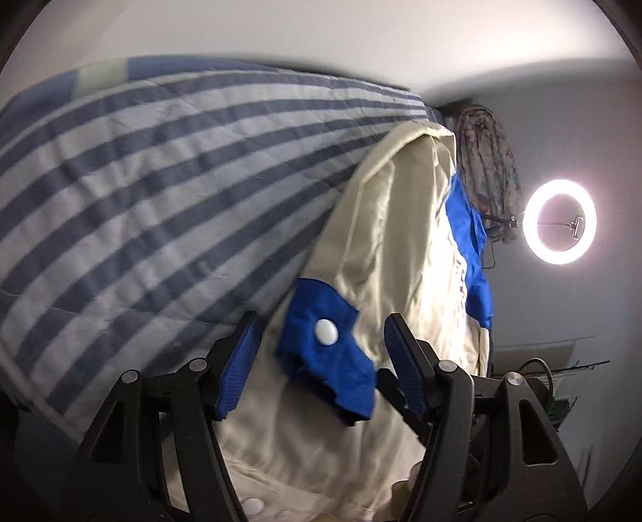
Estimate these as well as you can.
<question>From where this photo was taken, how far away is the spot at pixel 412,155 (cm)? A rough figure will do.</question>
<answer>28</answer>
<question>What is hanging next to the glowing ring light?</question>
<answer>a patterned cloth</answer>
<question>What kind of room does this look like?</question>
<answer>It looks like a bedroom, with a striped cover on a bed.</answer>
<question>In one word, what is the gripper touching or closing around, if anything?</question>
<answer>jacket</answer>
